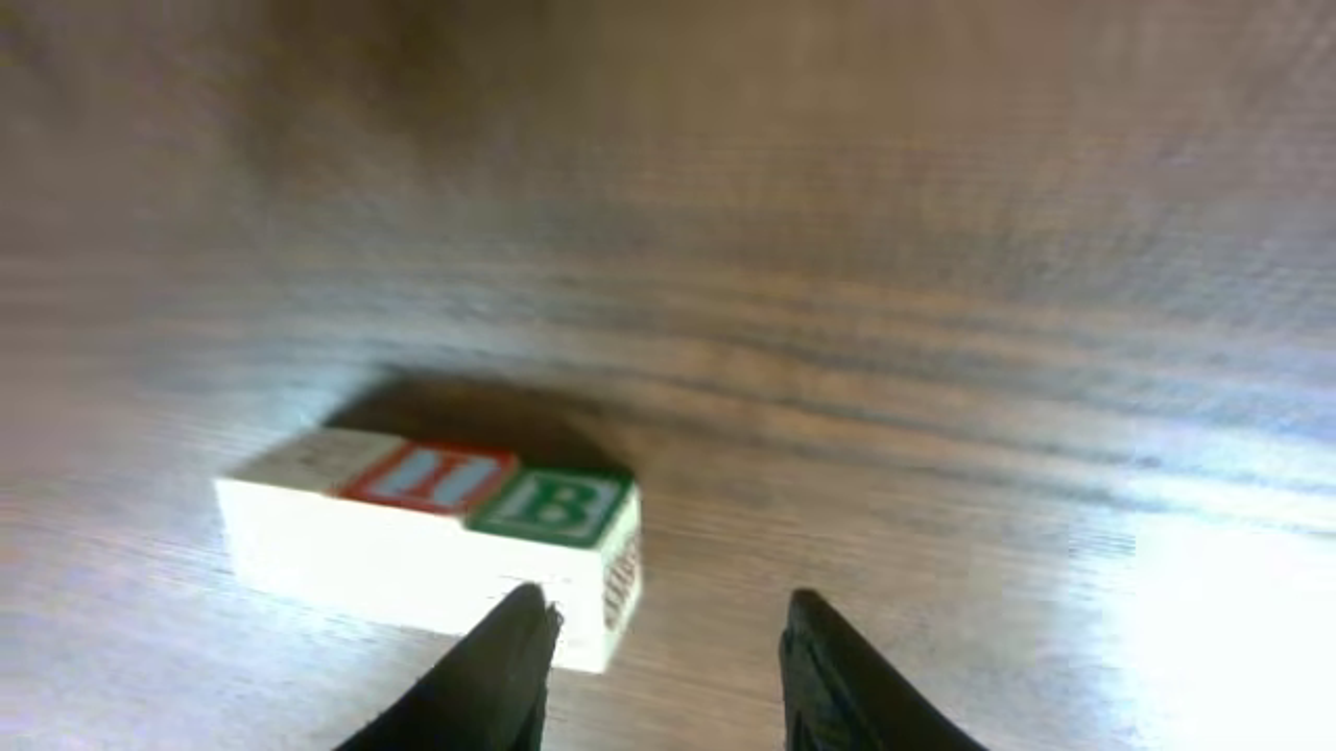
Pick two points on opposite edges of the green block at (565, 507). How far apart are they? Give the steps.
Actual size ≈ 2.8 cm
Opposite edges: (486, 501), (615, 512)
Apparent size = √((615 - 486)² + (512 - 501)²) = 129 px
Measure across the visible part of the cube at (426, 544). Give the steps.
Actual size ≈ 4.1 cm
Opposite edges: (411, 627), (446, 445)
Apparent size = √((446 - 411)² + (627 - 445)²) = 185 px
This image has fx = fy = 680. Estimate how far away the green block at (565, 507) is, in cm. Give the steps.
Distance from the camera = focal length · actual size / apparent size = 680 · 2.8 / 129 = 14.8 cm
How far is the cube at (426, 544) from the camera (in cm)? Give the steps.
Distance from the camera = focal length · actual size / apparent size = 680 · 4.1 / 185 = 15.1 cm
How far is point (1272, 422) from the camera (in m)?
0.12
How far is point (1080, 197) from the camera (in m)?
0.12
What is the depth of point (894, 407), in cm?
13.6
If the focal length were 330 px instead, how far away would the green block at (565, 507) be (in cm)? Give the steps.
Distance from the camera = focal length · actual size / apparent size = 330 · 2.8 / 129 = 7.2 cm
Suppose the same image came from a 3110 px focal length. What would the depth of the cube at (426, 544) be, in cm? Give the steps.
Distance from the camera = focal length · actual size / apparent size = 3110 · 4.1 / 185 = 68.9 cm
